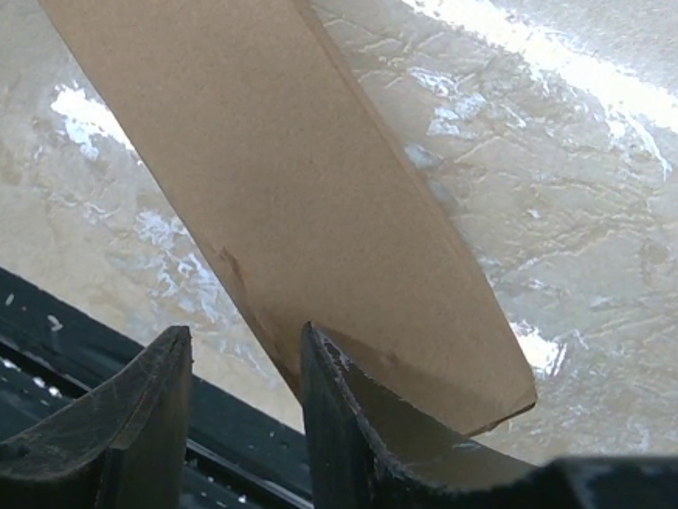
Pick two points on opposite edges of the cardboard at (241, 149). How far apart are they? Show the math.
Real span ~ 5.1 cm
Opposite edges: (168, 198), (352, 77)
Span in the image = sqrt((352 - 168)**2 + (198 - 77)**2) = 220 px
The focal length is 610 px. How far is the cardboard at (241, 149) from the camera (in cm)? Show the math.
Depth = focal length * real span / span in the image = 610 * 5.1 / 220 = 14.1 cm
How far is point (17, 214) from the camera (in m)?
0.267
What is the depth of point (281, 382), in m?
0.258
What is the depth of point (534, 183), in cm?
21.5
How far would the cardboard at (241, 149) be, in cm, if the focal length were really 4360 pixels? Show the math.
Depth = focal length * real span / span in the image = 4360 * 5.1 / 220 = 101.1 cm
